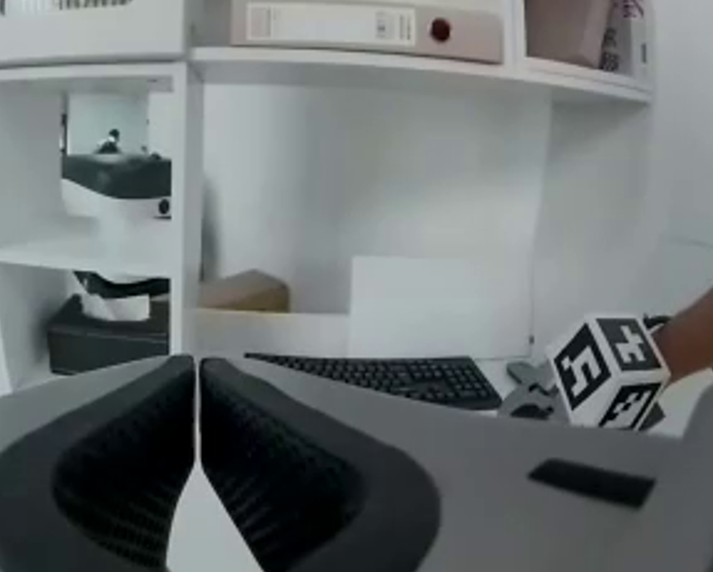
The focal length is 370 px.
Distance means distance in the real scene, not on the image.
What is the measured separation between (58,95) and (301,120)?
2.658ft

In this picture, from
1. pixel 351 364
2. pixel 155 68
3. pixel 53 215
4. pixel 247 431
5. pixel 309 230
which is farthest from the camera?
pixel 309 230

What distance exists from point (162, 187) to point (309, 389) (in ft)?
4.046

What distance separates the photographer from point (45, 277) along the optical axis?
0.476 meters

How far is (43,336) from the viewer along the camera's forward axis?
19.33 inches

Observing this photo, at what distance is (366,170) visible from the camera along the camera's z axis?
107.9 cm

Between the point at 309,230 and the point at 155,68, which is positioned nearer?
the point at 155,68

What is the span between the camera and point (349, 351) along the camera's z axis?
2.496 ft

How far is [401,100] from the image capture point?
3.163ft

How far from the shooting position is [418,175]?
1004mm

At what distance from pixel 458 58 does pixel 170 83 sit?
0.352 meters

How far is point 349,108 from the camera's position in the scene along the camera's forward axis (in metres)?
1.038

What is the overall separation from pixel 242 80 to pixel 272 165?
0.764 metres

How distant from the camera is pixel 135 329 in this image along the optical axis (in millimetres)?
523

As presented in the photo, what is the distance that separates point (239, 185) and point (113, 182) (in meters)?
0.500

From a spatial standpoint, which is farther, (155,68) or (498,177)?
(498,177)

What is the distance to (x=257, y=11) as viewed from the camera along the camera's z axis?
12.63 inches

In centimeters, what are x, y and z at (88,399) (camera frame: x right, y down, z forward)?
(-5.8, 3.1, 7.4)

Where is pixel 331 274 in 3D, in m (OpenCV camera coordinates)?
(-0.077, -0.034, 1.250)

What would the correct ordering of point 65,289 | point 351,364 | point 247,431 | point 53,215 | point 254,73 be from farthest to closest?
point 351,364 → point 65,289 → point 53,215 → point 254,73 → point 247,431

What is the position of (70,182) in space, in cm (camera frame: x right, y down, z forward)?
(-89.6, -29.7, 93.3)

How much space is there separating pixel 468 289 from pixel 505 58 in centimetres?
47.0

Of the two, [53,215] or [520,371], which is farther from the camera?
[520,371]
